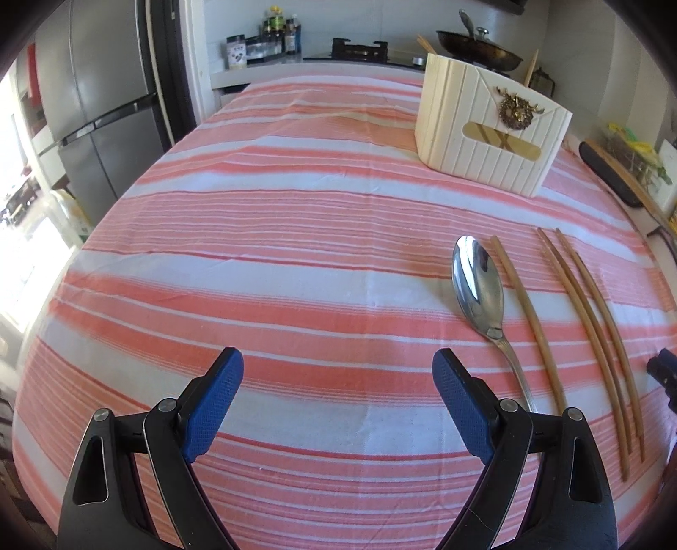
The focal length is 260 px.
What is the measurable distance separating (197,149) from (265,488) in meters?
0.355

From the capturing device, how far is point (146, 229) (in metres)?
0.184

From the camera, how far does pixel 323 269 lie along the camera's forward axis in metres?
0.161

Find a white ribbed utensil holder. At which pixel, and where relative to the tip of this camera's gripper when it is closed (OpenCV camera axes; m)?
[491,127], offset (0.150, -0.183, 0.058)

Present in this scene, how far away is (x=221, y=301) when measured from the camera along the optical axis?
0.475ft

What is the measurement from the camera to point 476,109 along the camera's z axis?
18.0 cm

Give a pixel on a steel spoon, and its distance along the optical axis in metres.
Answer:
[478, 284], 0.136 metres

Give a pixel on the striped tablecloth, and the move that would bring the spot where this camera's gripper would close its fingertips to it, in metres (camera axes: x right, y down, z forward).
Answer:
(275, 237), offset (-0.042, -0.064, 0.046)

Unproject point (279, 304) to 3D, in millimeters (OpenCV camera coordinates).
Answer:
(-32, 14, 145)

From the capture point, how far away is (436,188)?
0.727 feet

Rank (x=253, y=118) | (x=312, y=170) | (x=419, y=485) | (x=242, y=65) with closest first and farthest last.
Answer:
1. (x=419, y=485)
2. (x=312, y=170)
3. (x=253, y=118)
4. (x=242, y=65)

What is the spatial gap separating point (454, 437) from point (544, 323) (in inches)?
4.21

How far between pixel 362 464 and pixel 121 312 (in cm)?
17.6

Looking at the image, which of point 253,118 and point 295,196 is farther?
point 253,118

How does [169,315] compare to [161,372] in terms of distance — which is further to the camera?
[169,315]

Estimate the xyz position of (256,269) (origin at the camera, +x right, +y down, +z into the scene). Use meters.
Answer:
(-0.050, -0.007, 0.159)

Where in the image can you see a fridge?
[102,123]

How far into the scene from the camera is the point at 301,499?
8.4 centimetres

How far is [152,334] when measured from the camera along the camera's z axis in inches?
5.05

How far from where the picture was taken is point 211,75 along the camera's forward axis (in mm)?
497

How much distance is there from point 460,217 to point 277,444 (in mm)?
208
